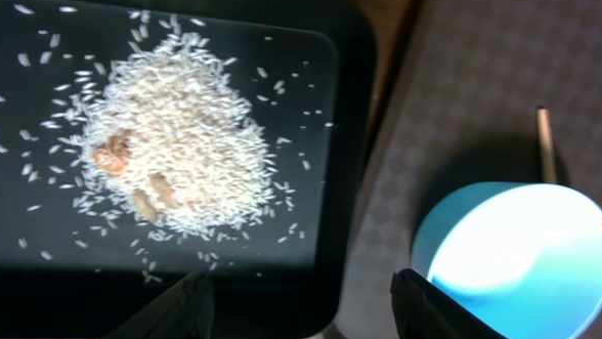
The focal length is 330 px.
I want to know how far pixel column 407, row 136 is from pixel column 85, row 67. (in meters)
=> 0.192 meters
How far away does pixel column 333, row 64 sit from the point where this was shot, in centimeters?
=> 19.7 centimeters
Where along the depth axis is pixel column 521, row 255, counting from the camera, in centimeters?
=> 23.9 centimeters
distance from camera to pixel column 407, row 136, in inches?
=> 8.4 inches
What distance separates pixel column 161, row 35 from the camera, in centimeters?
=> 18.1 centimeters
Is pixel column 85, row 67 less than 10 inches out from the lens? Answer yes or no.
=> yes
